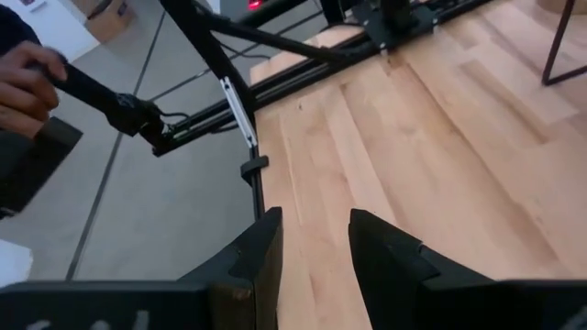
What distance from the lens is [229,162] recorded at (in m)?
1.944

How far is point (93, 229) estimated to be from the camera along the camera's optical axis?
7.024ft

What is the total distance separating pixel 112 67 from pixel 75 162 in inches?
79.38

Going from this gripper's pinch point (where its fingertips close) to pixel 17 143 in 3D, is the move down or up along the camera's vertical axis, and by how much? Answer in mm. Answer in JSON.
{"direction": "up", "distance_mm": 41}

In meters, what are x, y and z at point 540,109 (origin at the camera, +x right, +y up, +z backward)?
(0.356, 0.083, -0.418)

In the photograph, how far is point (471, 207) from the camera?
15.02 inches

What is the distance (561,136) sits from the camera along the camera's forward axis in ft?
1.266

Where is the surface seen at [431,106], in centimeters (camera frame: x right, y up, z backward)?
(23.8, 10.3, -49.9)

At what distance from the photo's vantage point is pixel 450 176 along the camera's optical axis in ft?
1.367

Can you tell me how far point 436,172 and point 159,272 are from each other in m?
1.639

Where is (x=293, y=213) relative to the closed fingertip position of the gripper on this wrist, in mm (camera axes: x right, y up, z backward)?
(-7, -57, -383)

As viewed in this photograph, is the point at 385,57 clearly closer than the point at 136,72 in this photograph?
Yes

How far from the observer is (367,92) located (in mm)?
583

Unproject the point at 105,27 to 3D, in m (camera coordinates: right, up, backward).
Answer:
(-2.979, 2.262, -4.720)

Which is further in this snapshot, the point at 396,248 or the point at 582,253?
the point at 582,253

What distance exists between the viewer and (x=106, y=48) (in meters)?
5.053

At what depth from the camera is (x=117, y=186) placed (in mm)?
2339

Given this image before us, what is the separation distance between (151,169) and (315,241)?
2.150 meters

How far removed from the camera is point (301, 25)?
2430 mm

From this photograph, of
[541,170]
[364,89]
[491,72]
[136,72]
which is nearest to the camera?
[541,170]

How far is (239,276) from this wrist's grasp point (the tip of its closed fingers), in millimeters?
55

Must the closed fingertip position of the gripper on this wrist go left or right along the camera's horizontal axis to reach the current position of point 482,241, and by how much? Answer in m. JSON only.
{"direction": "right", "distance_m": 0.221}

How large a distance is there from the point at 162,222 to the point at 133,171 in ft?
2.431

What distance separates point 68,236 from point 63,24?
158.38 inches

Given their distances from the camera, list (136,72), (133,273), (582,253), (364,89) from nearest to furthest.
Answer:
(582,253)
(364,89)
(133,273)
(136,72)

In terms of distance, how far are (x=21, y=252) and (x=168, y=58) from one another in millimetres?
2472

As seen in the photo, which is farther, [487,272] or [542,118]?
[542,118]
